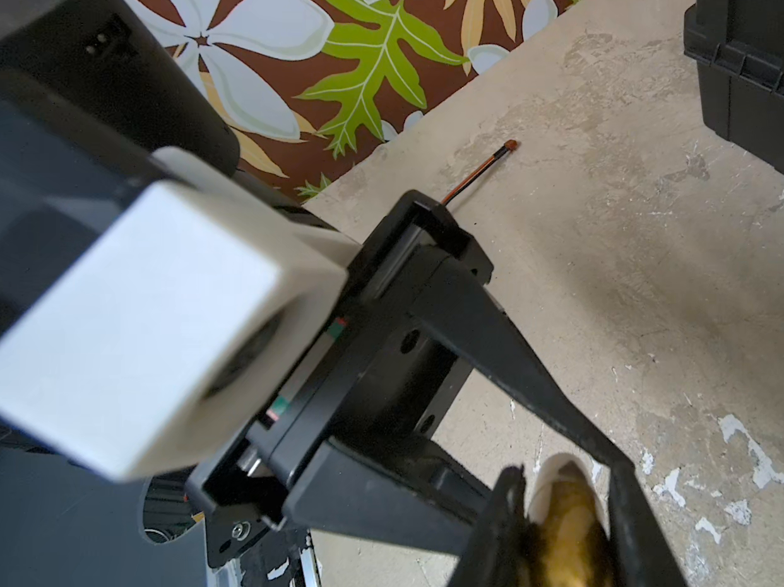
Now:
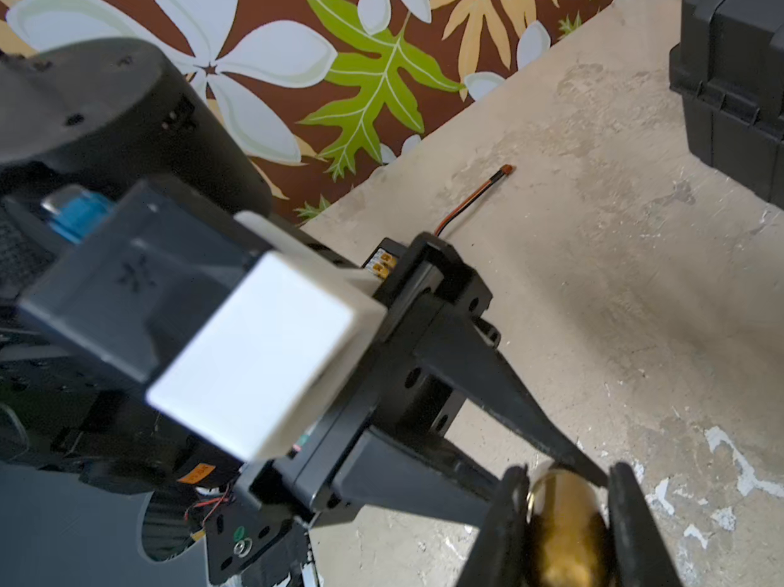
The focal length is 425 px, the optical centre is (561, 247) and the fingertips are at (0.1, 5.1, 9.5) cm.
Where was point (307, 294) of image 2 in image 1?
[213, 241]
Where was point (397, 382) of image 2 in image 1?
[388, 351]
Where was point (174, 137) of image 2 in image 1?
[106, 68]
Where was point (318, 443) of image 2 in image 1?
[284, 432]
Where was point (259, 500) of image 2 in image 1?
[214, 501]
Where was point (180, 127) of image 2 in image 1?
[112, 54]
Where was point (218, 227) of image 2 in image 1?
[86, 147]
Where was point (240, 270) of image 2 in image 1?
[113, 206]
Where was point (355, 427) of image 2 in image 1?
[319, 418]
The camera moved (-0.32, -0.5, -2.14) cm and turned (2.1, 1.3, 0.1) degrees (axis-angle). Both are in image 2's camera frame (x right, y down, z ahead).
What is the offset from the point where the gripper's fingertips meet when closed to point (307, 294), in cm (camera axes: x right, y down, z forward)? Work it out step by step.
Same point in image 1: (213, 241)
Lens distortion: small
Without the rotation = (213, 241) rotated by (-2.1, -1.3, -0.1) degrees = (197, 257)
Parallax in x = 197 - 307 = -110 px
Pixels from centre = 197 - 561 = -364 px
Depth = (focal length · move right - pixels from centre · move ahead) / parallax = (425 · (-0.32) - (-364) · (-2.14)) / (-110) = (-136 - 778.96) / (-110) = -914.96 / (-110) = 8.3 cm
Right of the camera = (x - centre x) · depth / focal length = (307 - 561) · 8.3 / 425 = -5.0 cm
Down from the camera = (y - centre y) · depth / focal length = (294 - 247) · 8.3 / 425 = 0.9 cm
From the fingertips = (right, down, depth) - fingertips = (-5.0, 0.9, 8.3) - (0.1, 5.1, 9.5) = (-5.1, -4.2, -1.2) cm
Between the fingers? no
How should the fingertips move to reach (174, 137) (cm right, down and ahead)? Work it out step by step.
Same point in image 1: (106, 68)
Lens distortion: small
Without the rotation = (106, 68) rotated by (-2.1, -1.3, -0.1) degrees = (91, 83)
Parallax in x = 91 - 174 = -83 px
Pixels from centre = 91 - 561 = -470 px
Depth = (focal length · move right - pixels from centre · move ahead) / parallax = (425 · (-0.32) - (-470) · (-2.14)) / (-83) = (-136 - 1005.8) / (-83) = -1141.8 / (-83) = 13.8 cm
Right of the camera ≈ -12.6 cm
Down from the camera ≈ -3.4 cm
From the fingertips = (right, down, depth) - fingertips = (-12.6, -3.4, 13.8) - (0.1, 5.1, 9.5) = (-12.7, -8.5, 4.3) cm
Between the fingers? no
